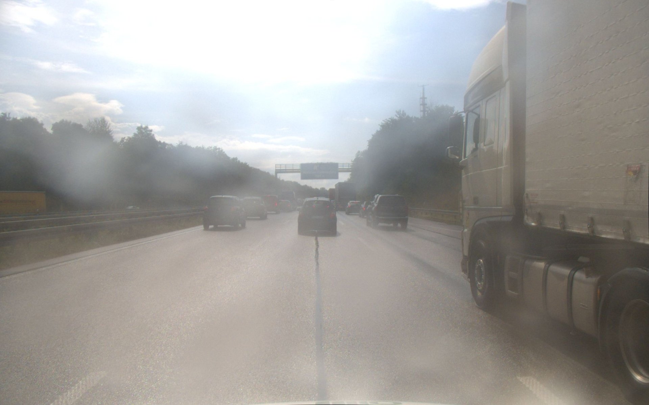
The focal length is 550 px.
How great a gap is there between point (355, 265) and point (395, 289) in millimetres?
3281

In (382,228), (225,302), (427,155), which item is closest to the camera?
(225,302)

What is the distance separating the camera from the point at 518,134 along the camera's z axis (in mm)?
6488

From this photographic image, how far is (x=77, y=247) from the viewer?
1554 cm

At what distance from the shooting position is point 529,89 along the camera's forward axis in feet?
21.8

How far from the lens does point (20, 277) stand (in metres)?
10.5

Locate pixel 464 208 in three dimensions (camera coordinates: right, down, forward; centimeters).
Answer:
(215, 13, 868)

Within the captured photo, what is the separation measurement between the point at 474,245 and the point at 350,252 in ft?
25.2

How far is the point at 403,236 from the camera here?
2389 centimetres

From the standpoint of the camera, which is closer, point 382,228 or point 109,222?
point 109,222

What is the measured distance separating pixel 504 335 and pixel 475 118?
3565mm

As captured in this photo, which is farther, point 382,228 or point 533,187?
point 382,228

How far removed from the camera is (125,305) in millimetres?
7753

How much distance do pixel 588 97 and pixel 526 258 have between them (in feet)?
7.56

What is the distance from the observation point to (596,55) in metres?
4.78

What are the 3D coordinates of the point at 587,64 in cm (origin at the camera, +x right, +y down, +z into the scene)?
(234, -117, 495)

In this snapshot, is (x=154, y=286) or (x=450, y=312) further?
(x=154, y=286)

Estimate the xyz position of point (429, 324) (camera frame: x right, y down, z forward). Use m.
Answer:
(1.23, 1.47, 6.71)

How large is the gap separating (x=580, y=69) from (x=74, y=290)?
313 inches

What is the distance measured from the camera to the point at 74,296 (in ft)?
26.8

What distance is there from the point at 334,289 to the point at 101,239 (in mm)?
11457

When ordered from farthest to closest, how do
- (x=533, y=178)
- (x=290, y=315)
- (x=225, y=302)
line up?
(x=225, y=302) → (x=290, y=315) → (x=533, y=178)

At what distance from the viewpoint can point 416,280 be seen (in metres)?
10.3
